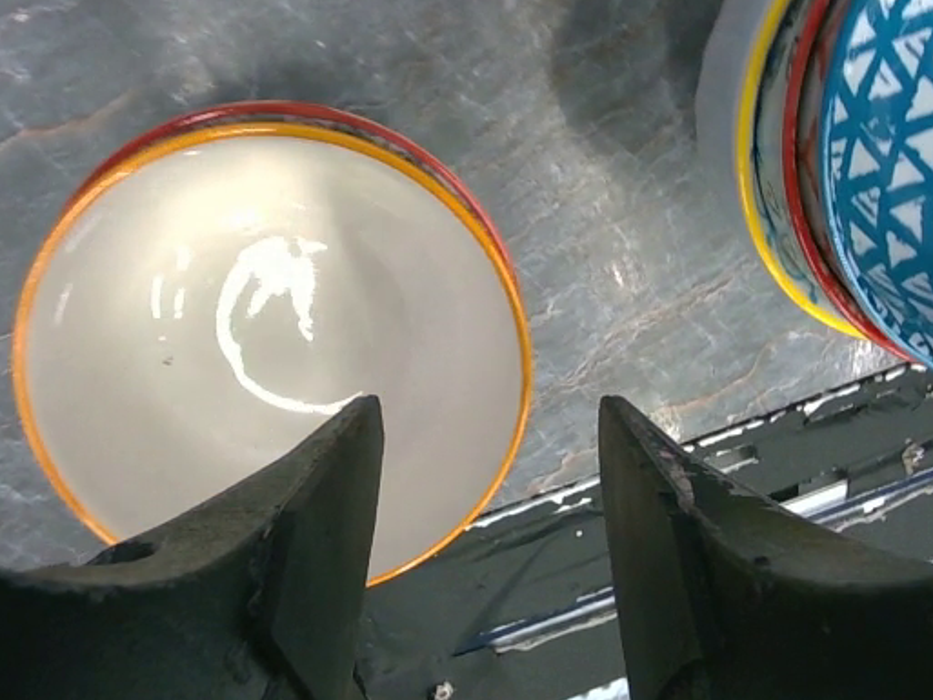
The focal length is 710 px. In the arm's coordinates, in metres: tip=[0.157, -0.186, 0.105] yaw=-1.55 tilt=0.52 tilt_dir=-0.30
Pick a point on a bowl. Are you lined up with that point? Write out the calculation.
Bowl: at (202, 386)
Going straight down, the gripper lands at: (471, 363)
Gap right in the image ≈ -0.067 m
Gap up in the image ≈ -0.011 m
Image right, in the arm's axes = (cos(yaw), sin(yaw)) = (cos(-1.55), sin(-1.55)) = (0.021, -1.000)
Image up, in the arm's axes = (-sin(yaw), cos(yaw)) = (1.000, 0.021)
Move = gap right × image right + gap up × image up = -0.067 × (0.021, -1.000) + (-0.011) × (1.000, 0.021) = (-0.012, 0.067) m
Goal = tip + move = (0.157, -0.186) + (-0.012, 0.067) = (0.145, -0.119) m
Length of the move = √((-0.012)² + 0.067²) = 0.068 m
Lined up (within 0.02 m)? 0.068 ≥ 0.02, so no
